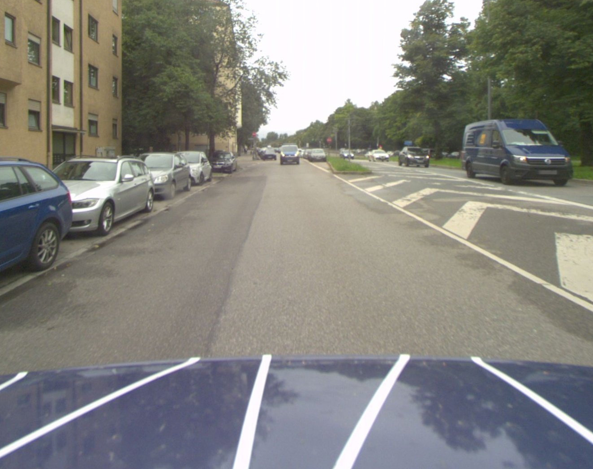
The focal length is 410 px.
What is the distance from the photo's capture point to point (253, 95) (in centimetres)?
3311

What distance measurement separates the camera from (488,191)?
14.5 meters

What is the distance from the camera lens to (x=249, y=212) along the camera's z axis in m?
10.8

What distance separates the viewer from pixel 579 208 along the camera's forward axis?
34.7 ft

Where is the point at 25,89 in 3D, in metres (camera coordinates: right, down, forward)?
(-10.84, -5.68, 14.78)

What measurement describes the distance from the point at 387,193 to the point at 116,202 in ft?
31.2

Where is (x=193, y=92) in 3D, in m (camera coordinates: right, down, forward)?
(-5.99, -8.10, 22.16)

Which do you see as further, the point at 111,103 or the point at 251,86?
the point at 251,86

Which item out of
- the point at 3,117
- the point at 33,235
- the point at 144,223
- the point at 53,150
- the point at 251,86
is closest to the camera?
the point at 33,235

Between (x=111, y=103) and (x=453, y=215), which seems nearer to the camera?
(x=453, y=215)

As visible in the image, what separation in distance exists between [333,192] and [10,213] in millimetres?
11401

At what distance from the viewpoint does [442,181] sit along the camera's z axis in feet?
60.0

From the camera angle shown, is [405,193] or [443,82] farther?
[443,82]

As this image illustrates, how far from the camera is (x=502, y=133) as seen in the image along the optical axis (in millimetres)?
16031

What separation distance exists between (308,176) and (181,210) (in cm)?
1221

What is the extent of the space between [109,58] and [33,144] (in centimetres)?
1044

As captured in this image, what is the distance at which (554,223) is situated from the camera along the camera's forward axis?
28.6 ft

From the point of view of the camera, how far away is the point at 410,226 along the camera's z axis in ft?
28.6

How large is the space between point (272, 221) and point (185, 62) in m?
19.7

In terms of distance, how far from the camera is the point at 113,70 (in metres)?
24.2

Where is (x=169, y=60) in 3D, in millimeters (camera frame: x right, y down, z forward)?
(-8087, -10913, 23812)

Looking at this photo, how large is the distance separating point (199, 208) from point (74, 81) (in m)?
13.2

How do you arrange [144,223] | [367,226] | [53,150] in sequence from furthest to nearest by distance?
1. [53,150]
2. [144,223]
3. [367,226]
